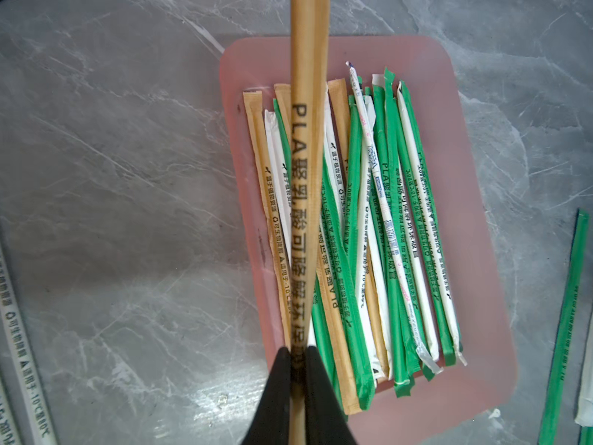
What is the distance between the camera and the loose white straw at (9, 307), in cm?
About 15.7 cm.
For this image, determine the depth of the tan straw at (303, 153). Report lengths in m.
0.060 m from the camera.
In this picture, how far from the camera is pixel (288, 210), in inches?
It's 7.7 in away.
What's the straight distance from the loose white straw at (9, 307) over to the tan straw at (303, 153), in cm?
Roughly 21.4 cm in a straight line.
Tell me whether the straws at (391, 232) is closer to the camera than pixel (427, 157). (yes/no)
Yes
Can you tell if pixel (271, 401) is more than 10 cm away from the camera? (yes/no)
No
